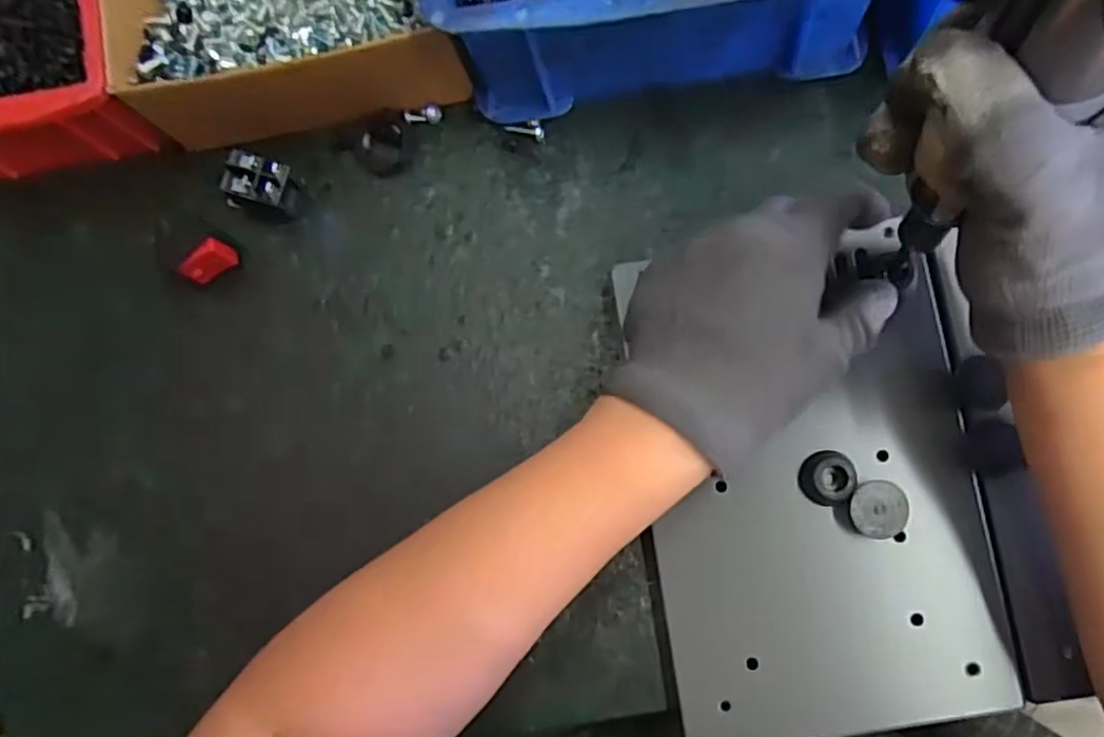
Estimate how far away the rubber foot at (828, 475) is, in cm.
31.5
